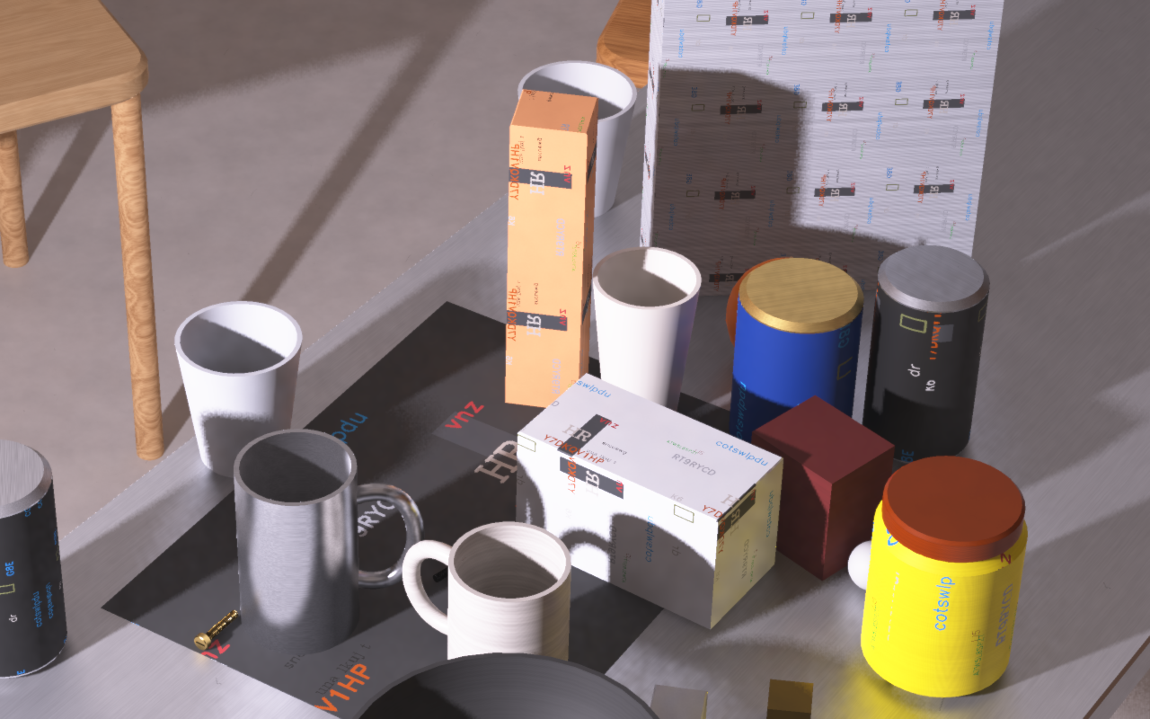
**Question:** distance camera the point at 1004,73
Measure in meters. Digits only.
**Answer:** 2.24

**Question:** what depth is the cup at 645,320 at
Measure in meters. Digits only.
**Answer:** 1.84

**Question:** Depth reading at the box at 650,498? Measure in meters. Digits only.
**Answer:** 1.73

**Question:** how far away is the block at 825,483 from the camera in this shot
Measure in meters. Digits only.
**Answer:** 1.75

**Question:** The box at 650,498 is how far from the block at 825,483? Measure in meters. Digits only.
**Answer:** 0.10

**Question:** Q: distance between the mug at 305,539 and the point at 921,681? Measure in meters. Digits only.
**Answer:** 0.35

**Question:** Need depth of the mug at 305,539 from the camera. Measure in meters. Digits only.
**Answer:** 1.68

